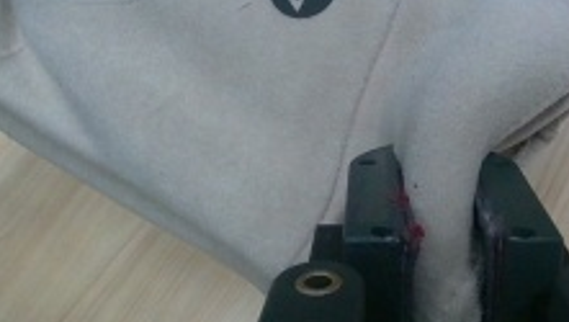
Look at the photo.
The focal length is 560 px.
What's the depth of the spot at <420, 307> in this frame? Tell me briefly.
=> Estimated at 8.3 cm.
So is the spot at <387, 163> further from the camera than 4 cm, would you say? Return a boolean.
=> True
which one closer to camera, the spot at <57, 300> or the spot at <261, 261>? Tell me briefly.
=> The spot at <261, 261>, I think.
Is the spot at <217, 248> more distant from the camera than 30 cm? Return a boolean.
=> False
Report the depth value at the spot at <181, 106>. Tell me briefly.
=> Estimated at 12.5 cm.
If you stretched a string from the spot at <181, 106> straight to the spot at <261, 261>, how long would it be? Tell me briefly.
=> My estimate is 3.8 cm.
